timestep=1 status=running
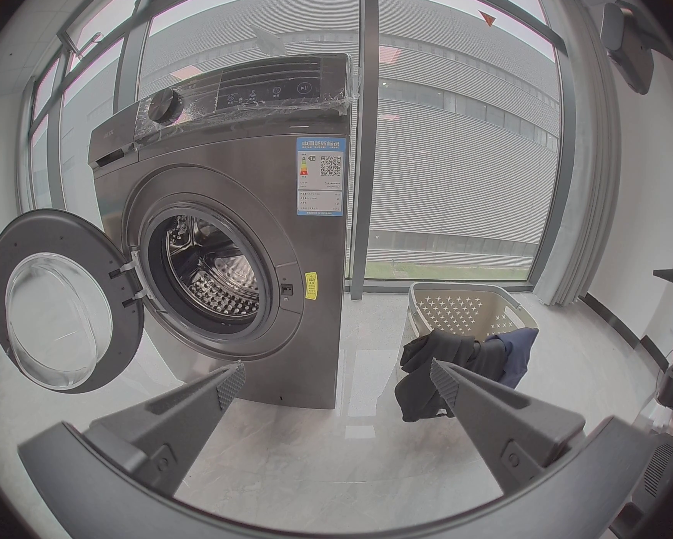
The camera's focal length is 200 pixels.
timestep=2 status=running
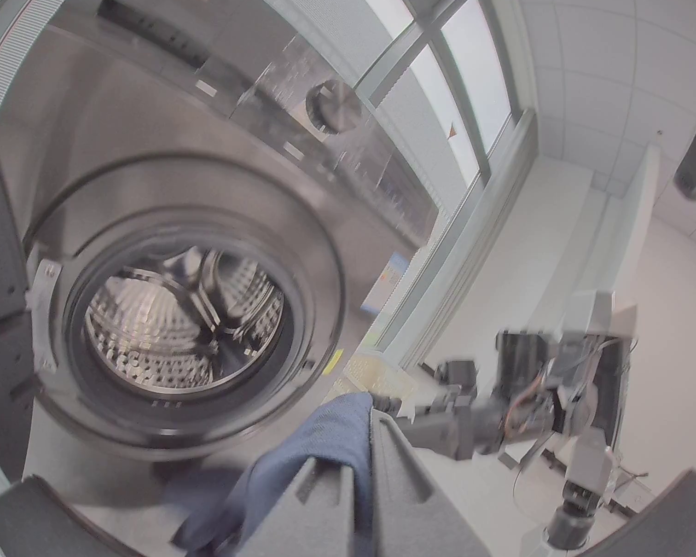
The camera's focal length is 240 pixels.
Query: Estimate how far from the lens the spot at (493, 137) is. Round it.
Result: about 1.88m
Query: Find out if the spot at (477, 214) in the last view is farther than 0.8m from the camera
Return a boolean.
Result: true
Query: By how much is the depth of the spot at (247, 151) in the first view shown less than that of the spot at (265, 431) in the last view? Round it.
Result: 0.16m
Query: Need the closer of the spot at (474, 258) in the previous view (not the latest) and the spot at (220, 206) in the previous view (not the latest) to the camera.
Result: the spot at (220, 206) in the previous view (not the latest)
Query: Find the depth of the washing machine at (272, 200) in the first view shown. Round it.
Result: about 0.28m
